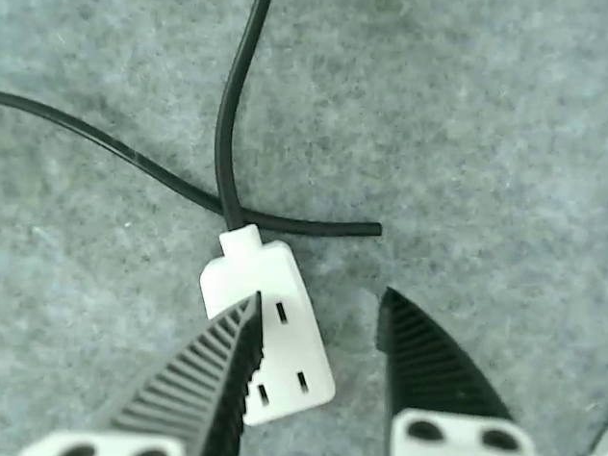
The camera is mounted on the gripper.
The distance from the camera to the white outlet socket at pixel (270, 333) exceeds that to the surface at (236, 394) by 2.9 centimeters.
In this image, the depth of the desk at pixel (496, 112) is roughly 14.1 centimeters.
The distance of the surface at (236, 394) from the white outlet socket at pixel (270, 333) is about 3.0 centimeters.
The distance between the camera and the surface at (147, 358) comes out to 14.1 centimeters.
